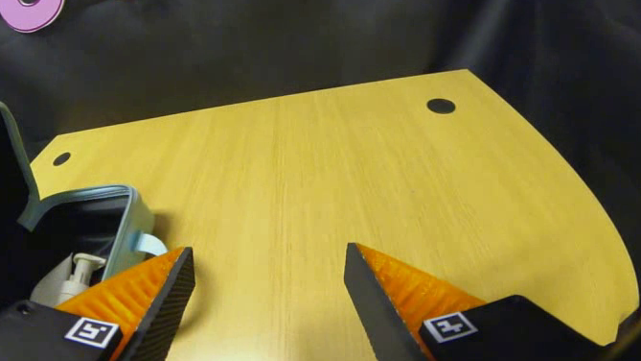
**Question:** Distance of the surface at <220, 69> relative to the surface at <313, 225>? (Unit: cm) Number only.
**Answer:** 48.1

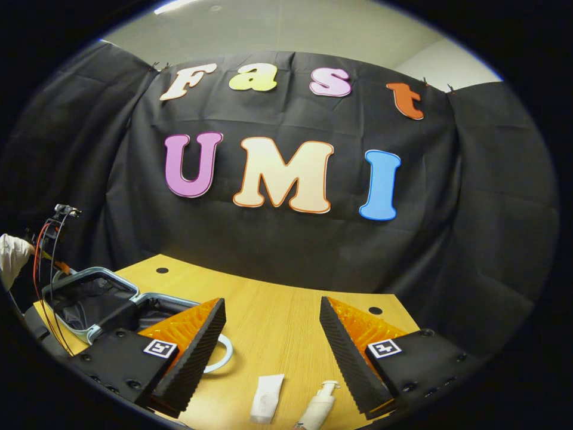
**Question:** Distance of the surface at <194, 255> relative to the surface at <416, 248>? (Unit: cm) Number only.
**Answer:** 108.5

